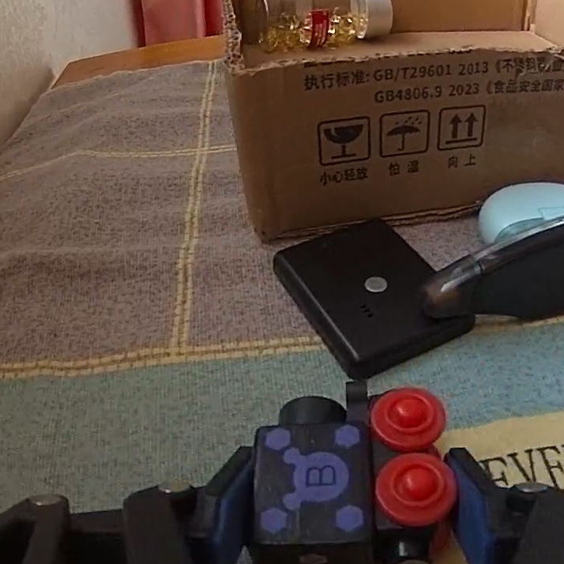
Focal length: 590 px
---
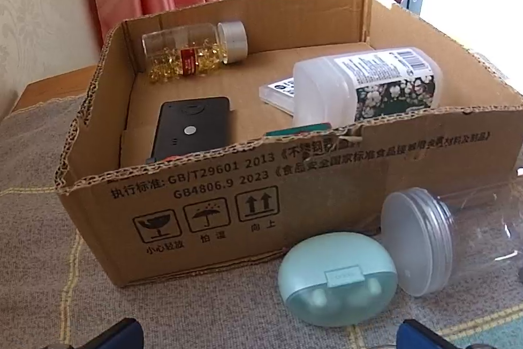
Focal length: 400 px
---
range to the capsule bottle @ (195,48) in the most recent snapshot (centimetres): 31
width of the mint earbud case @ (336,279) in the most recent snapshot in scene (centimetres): 6
